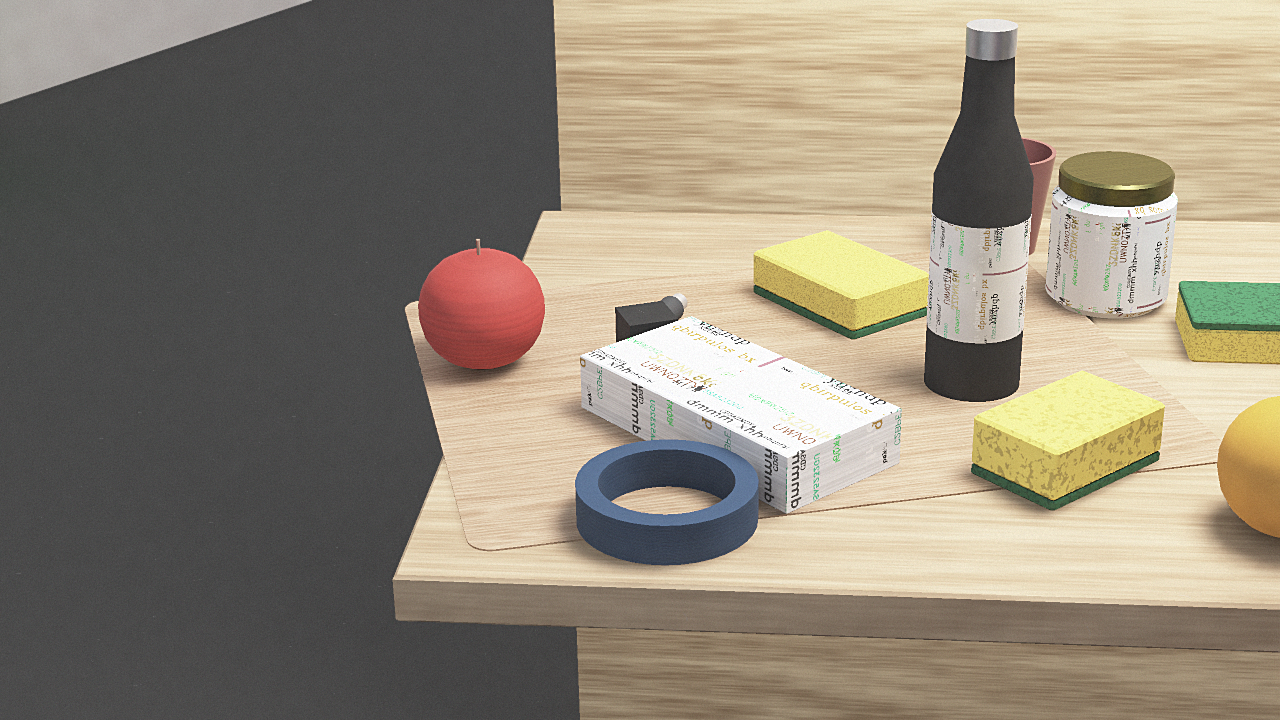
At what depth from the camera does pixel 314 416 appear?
3.01 metres

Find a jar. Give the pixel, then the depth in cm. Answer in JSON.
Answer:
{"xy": [1111, 234], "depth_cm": 129.0}

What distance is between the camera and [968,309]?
1182mm

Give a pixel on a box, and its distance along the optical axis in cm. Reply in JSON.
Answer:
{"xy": [744, 408], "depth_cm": 112.0}

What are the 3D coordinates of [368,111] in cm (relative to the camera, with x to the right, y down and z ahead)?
(-62.7, -57.3, 447.2)

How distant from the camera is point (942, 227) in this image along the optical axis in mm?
1173

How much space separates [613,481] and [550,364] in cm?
19.2

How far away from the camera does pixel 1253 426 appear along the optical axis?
1.03 m

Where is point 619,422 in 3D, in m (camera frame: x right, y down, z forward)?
(-0.012, 0.038, 1.180)

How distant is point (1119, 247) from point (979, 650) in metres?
0.69

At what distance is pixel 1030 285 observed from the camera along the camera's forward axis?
4.519 ft

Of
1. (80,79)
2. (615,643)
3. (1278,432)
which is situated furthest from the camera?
(80,79)

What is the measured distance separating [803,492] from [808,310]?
0.27 metres

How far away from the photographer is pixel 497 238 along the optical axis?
370.6 centimetres

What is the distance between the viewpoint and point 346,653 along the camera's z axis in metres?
2.40

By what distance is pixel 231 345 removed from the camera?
3266 millimetres

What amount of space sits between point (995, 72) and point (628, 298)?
1.123ft

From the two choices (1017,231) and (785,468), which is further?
(1017,231)

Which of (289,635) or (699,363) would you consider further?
(289,635)
